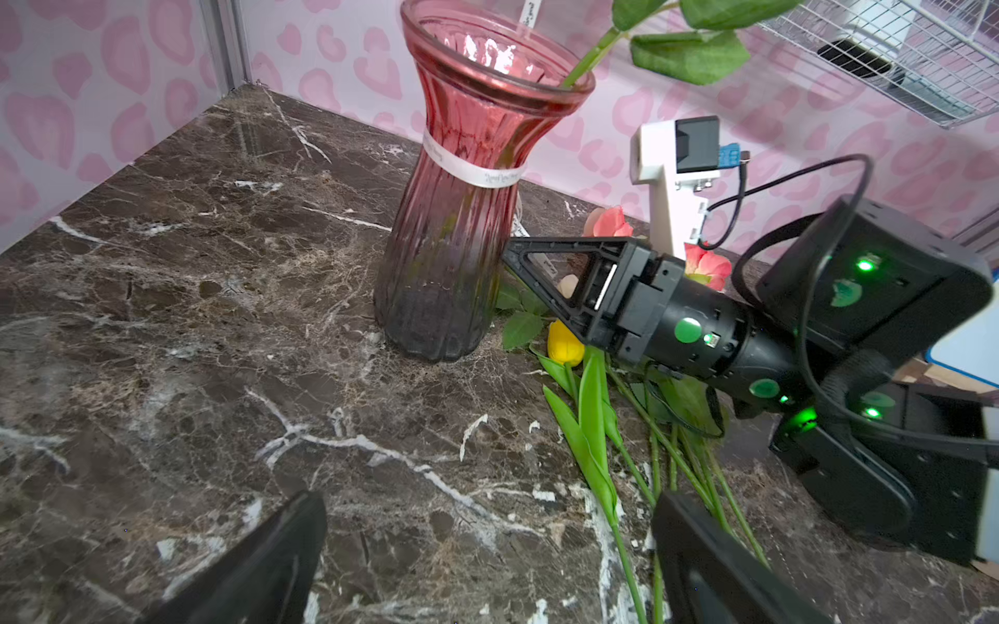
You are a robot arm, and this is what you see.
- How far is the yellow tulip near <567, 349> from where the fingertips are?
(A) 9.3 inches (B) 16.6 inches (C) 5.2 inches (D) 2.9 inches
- (A)
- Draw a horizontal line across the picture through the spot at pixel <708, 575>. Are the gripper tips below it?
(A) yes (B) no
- (B)
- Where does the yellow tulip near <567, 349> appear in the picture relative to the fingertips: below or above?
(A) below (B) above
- (B)
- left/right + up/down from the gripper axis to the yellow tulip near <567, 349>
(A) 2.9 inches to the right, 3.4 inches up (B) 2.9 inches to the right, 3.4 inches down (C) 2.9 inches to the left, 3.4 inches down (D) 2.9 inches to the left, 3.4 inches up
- (B)
